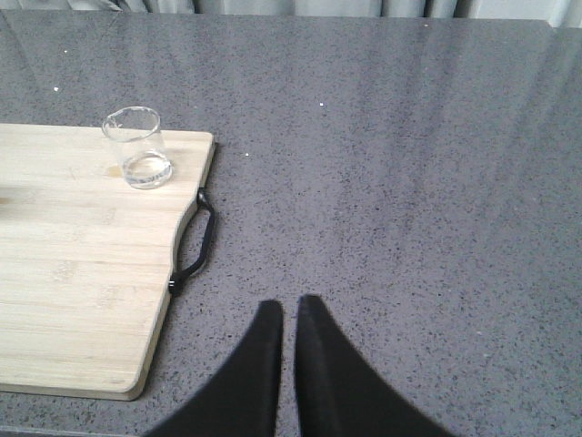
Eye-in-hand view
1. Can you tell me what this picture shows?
A light wooden board with a dark handle and a clear glass on it rests on a dark, speckled surface.
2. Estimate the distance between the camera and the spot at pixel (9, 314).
I'd say 32.6 cm.
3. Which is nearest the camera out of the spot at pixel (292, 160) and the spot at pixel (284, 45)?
the spot at pixel (292, 160)
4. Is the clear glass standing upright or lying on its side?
The glass is standing upright.
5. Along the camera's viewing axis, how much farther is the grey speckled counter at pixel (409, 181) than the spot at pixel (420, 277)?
Approximately 8.0 cm.
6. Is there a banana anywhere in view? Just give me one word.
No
